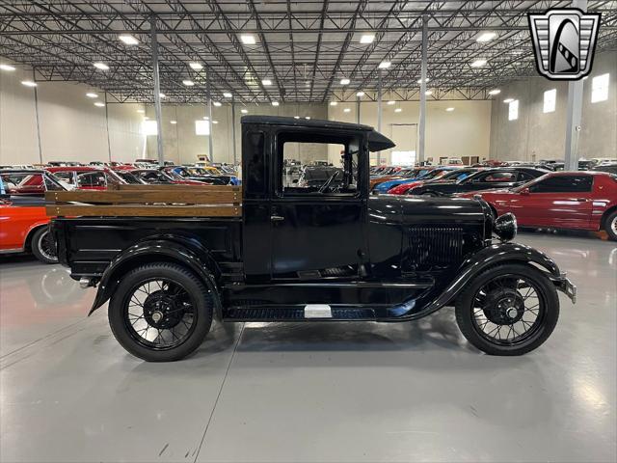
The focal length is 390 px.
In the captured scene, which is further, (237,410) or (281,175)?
(281,175)

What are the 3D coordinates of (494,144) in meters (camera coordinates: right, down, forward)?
(15.90, -7.48, 33.41)

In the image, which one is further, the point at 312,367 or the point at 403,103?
the point at 403,103

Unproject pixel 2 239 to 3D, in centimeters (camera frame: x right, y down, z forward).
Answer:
(-471, 13, 600)

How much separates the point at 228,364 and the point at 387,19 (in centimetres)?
1765

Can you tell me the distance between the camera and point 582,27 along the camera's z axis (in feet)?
30.7

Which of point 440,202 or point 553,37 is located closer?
point 440,202

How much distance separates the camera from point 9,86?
21953 mm

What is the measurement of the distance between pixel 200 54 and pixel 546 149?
891 inches

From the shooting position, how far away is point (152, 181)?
11.5m

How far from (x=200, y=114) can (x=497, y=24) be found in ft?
95.5

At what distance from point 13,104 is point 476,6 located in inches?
967

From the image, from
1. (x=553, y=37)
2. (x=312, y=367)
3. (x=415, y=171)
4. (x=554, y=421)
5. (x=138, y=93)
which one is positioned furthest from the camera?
(x=138, y=93)

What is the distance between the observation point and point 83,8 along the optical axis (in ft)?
50.9

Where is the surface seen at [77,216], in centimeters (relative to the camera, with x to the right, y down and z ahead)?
(-190, -12, 321)

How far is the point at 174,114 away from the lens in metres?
39.3

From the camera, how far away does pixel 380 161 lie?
33.5 metres

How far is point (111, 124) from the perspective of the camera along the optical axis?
33.9 meters

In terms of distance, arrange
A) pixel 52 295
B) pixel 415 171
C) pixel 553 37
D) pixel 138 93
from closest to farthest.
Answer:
pixel 52 295, pixel 553 37, pixel 415 171, pixel 138 93

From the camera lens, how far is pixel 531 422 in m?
2.44

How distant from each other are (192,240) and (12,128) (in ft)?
82.9

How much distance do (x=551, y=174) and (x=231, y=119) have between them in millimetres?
35203

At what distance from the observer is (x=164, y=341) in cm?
351
